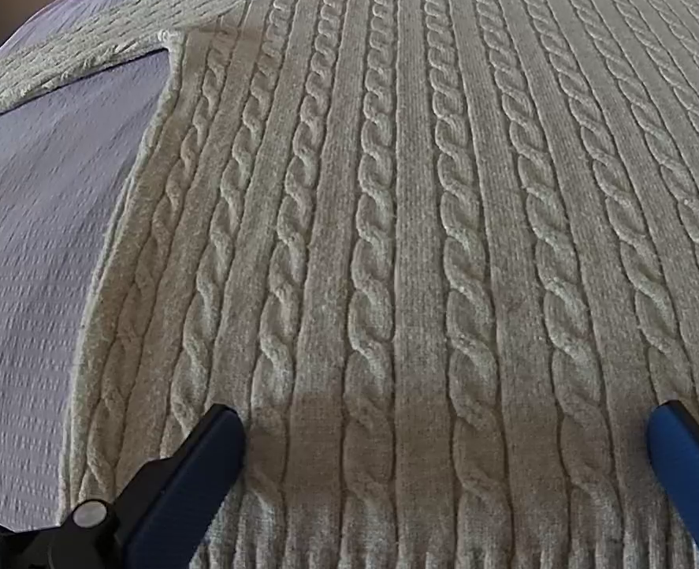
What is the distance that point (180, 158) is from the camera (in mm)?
172

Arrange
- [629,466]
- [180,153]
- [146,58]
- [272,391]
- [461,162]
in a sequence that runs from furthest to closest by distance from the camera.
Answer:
[146,58] > [180,153] > [461,162] > [272,391] > [629,466]

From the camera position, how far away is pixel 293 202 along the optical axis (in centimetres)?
15.1

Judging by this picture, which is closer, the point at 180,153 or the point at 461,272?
the point at 461,272

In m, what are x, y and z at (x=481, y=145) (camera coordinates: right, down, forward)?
(0.043, -0.047, 0.154)

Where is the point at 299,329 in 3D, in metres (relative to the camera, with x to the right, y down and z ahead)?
(-0.013, 0.012, 0.126)

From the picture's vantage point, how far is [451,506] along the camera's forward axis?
3.75 inches

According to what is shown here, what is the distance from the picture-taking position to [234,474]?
0.338 ft

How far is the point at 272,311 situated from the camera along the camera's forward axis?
0.424 ft

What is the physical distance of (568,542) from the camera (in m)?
0.086

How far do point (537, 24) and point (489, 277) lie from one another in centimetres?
15.6

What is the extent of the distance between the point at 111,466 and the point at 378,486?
7.0 centimetres

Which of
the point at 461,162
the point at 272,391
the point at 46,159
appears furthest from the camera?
the point at 46,159

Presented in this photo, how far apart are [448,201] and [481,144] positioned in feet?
0.098

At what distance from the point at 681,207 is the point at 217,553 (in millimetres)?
166

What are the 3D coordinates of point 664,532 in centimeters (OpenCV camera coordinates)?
(6.7, 5.7, 8.1)

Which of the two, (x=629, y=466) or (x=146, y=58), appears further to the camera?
(x=146, y=58)

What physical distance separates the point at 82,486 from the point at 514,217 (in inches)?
5.65

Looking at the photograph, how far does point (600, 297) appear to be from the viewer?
0.116m

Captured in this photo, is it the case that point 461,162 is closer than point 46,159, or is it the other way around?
point 461,162

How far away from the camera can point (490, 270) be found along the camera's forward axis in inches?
4.98

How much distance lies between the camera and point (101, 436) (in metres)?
0.114

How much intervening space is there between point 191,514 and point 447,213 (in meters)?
0.104
